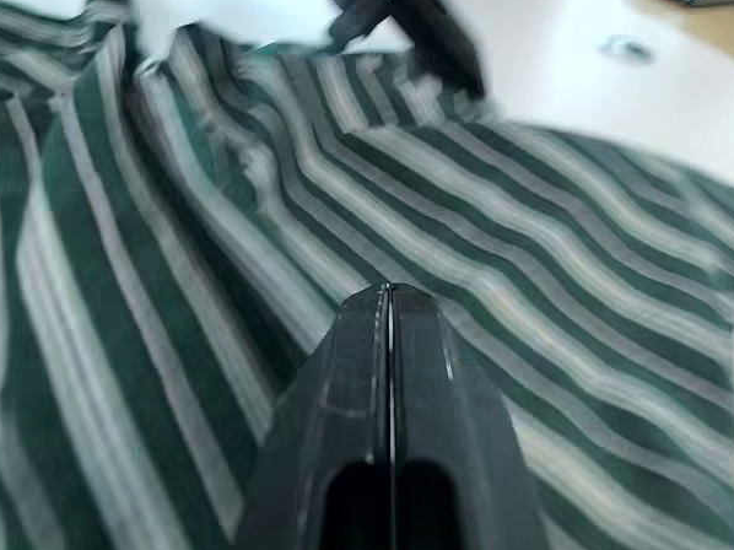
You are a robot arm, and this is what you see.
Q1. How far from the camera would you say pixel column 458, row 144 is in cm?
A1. 21.6

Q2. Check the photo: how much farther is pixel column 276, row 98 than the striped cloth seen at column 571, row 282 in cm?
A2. 4.2

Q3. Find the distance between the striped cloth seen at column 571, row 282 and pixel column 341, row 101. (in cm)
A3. 16.1

